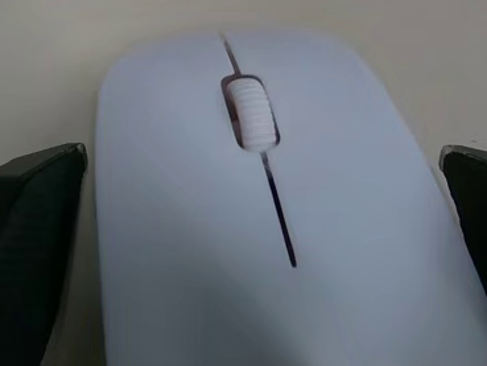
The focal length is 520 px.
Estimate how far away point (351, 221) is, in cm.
7.9
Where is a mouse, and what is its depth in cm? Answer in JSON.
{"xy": [289, 283], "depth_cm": 7.2}
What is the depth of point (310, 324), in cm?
7.0
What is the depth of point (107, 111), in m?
0.094
